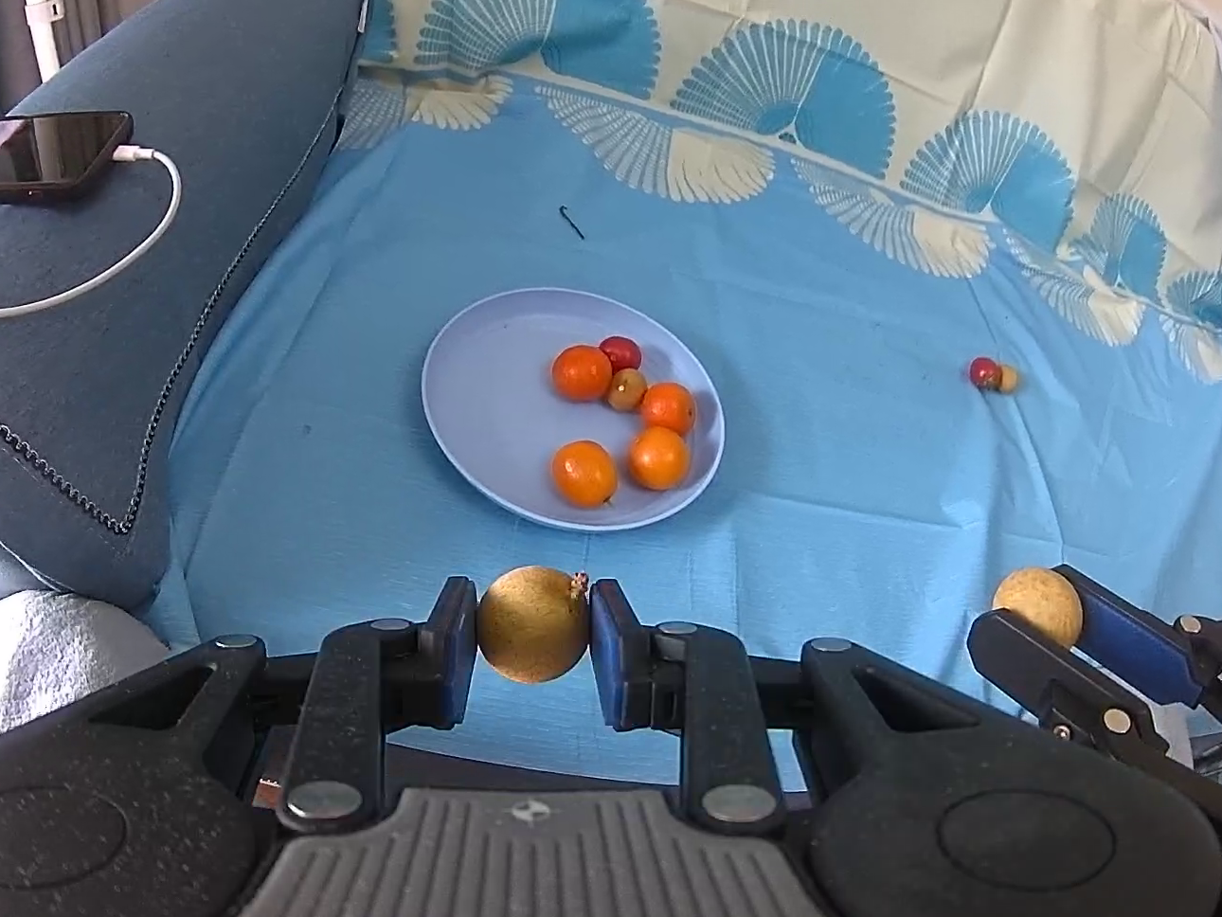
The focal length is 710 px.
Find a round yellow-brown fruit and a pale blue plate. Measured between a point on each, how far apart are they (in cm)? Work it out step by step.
Round yellow-brown fruit: pixel (533, 626), depth ≈ 12.8 cm
Pale blue plate: pixel (481, 399), depth ≈ 44.6 cm
Offset in the image plane ≈ 6.5 cm
Depth offset = 44.6 - 12.8 = 31.8 cm
Distance = √(offset in the image plane² + depth offset²) = √(6.5² + 31.8²) = 32.5 cm
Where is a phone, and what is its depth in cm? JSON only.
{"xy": [8, 157], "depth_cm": 28.2}
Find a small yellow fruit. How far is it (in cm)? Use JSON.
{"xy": [1009, 380], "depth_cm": 55.2}
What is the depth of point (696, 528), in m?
0.420
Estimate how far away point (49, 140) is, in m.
0.294
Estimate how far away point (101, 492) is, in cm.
29.0
